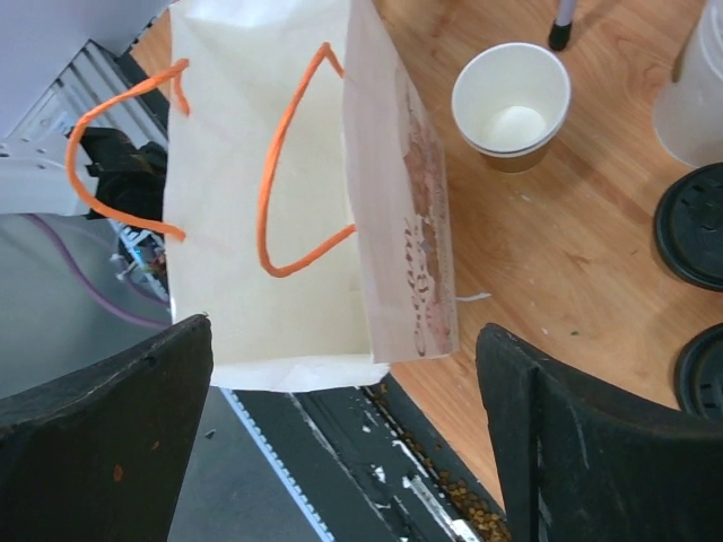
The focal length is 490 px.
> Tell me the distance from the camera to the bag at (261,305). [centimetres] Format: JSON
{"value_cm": 27.4}
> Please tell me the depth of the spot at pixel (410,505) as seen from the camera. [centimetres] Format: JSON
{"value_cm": 46.4}
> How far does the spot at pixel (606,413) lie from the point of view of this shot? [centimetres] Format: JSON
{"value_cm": 7.4}
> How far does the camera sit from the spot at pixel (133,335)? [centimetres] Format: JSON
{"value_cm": 59.0}
